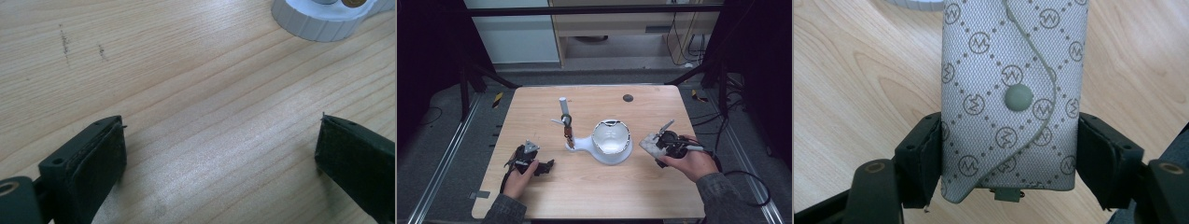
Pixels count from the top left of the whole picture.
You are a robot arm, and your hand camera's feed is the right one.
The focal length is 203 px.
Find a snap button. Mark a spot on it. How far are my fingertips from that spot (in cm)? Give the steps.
Where the fingertips would meet: pixel (1007, 123), depth ≈ 11.2 cm
Snap button: pixel (1011, 92), depth ≈ 7.8 cm
Ahead = object depth - fingertip depth = 7.8 - 11.2 = -3.4 cm
Right of the fingertips ≈ -0.1 cm
Down from the fingertips ≈ -1.4 cm
Total distance = √(ahead² + right² + down²) = √((-3.4)² + (-0.1)² + (-1.4)²) = 3.7 cm
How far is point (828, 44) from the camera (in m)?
0.168
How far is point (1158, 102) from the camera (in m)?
0.231
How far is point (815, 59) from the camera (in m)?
0.166
